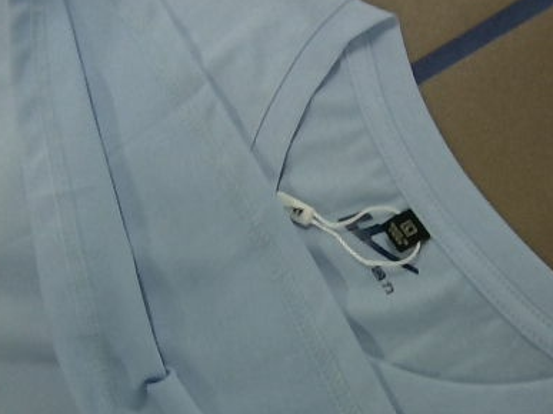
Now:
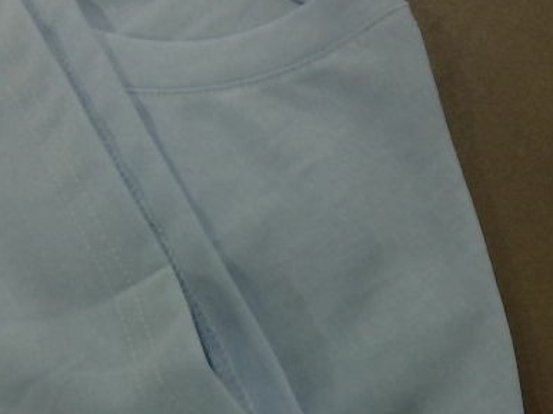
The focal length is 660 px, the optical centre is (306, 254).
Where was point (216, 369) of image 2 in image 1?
out of view
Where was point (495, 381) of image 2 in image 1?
out of view
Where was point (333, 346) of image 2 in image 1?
out of view
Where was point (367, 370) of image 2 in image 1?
out of view
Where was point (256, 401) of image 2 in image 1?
out of view
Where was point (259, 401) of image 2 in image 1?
out of view
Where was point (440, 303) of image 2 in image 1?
out of view
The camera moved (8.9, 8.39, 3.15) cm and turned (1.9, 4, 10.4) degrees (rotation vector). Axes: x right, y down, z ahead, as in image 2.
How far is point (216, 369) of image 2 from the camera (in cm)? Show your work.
In image 1: out of view, so can't triangulate
Depth by eye: about 18.6 cm
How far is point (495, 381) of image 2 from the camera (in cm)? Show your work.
In image 1: out of view, so can't triangulate
Depth by eye: about 17.0 cm
